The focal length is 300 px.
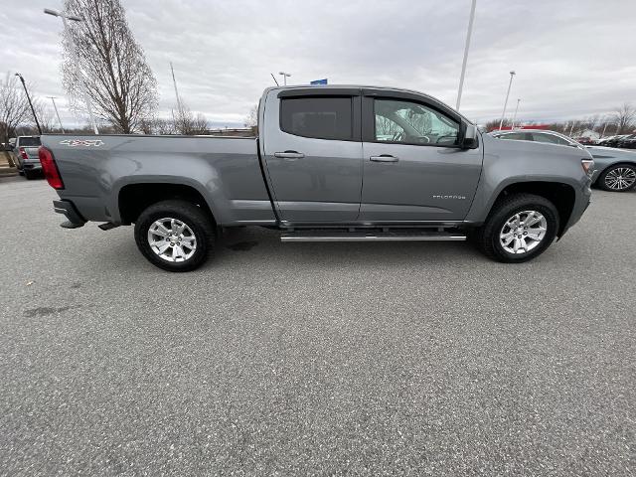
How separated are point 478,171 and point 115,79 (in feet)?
70.3

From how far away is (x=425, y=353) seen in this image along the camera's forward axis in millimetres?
2236

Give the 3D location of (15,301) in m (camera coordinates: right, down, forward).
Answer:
(-2.94, 0.61, 2.92)

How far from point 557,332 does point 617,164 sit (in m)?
8.63

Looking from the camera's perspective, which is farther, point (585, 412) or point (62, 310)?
point (62, 310)

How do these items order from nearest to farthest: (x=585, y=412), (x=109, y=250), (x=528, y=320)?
(x=585, y=412), (x=528, y=320), (x=109, y=250)

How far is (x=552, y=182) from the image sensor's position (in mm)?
3443

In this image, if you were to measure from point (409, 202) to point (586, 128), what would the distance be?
88.5 metres

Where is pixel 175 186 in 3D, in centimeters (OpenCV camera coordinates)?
(-159, -58, 335)

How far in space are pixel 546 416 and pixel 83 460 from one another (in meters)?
2.50

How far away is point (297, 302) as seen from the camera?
2895 millimetres

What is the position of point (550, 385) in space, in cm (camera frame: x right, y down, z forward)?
(150, 95, 195)

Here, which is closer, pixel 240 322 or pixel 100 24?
pixel 240 322

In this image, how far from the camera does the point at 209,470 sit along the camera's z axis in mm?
1474

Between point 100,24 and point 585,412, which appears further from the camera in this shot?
point 100,24

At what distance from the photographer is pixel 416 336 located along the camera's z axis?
7.93 ft

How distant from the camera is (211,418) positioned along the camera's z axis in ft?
5.68

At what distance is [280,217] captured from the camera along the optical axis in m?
3.44

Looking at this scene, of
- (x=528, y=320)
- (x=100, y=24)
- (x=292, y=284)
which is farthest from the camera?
(x=100, y=24)

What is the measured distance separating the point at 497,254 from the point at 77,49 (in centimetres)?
2255

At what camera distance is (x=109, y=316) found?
2.68m

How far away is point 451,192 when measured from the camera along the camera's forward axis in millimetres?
3369

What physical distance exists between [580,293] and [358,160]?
2.61 metres
